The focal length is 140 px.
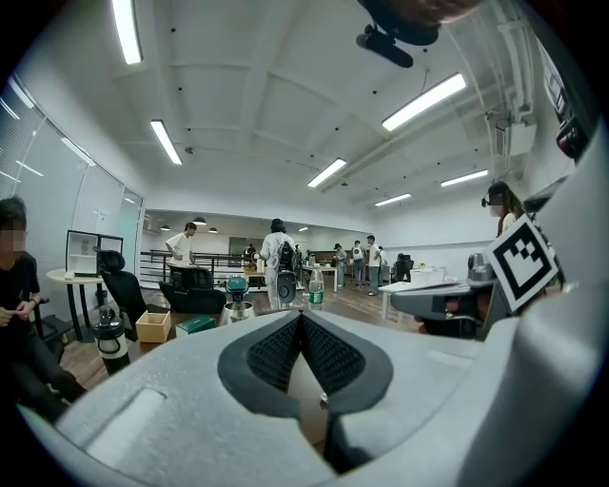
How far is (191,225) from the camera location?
227.9 centimetres

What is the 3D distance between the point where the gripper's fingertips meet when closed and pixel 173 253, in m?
2.87

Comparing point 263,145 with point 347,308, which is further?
point 263,145

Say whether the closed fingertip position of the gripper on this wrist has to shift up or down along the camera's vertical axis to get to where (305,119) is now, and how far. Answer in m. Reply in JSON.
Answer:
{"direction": "up", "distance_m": 2.463}

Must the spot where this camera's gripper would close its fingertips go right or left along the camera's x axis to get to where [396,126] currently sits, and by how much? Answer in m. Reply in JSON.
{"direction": "right", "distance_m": 1.290}

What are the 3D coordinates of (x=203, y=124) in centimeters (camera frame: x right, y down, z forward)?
(-205.4, -246.1, 212.7)

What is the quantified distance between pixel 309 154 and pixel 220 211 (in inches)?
109.41

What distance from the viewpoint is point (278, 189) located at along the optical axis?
4.26 metres

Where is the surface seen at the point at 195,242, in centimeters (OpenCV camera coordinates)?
(-410.0, 0.1, 481.5)

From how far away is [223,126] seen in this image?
2320 mm

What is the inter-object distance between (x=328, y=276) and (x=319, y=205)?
3.10 m

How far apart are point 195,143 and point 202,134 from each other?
36.5cm

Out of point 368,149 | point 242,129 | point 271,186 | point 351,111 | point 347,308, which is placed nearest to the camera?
point 347,308

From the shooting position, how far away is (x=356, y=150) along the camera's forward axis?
3030 mm

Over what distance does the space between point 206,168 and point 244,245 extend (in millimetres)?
2977

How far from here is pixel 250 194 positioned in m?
3.90

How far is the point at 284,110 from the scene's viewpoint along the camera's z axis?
83.52 inches

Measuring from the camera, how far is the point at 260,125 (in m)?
2.43

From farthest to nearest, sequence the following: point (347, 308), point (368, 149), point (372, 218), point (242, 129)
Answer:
1. point (372, 218)
2. point (368, 149)
3. point (242, 129)
4. point (347, 308)

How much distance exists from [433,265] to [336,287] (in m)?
3.45

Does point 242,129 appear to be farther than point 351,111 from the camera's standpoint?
Yes

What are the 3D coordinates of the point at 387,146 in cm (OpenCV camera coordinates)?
(193.1, -214.7, 260.7)

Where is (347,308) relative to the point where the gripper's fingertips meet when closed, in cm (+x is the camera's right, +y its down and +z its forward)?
(32.4, 43.0, 85.0)

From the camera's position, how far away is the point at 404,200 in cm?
459.4

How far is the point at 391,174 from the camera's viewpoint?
142.96 inches

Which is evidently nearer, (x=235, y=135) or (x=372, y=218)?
(x=235, y=135)

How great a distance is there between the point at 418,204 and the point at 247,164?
5.83 meters
